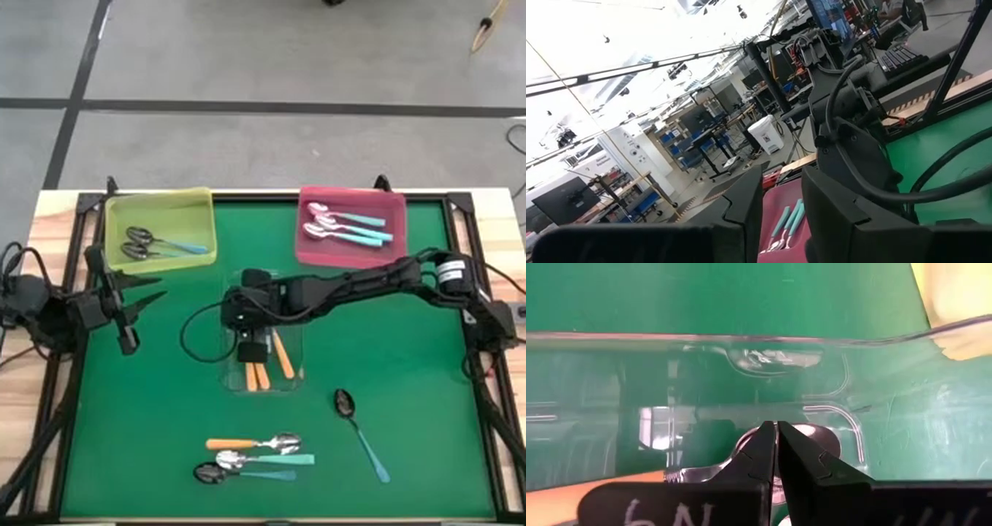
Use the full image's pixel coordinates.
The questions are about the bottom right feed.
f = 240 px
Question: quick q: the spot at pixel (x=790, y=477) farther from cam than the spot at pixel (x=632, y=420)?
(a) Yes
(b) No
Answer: b

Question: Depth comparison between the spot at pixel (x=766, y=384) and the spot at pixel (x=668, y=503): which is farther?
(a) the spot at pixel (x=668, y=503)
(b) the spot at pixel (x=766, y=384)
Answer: b

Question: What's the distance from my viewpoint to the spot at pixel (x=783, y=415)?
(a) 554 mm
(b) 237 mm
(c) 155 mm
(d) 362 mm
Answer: c

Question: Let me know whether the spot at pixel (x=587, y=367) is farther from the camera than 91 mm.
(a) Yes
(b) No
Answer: a

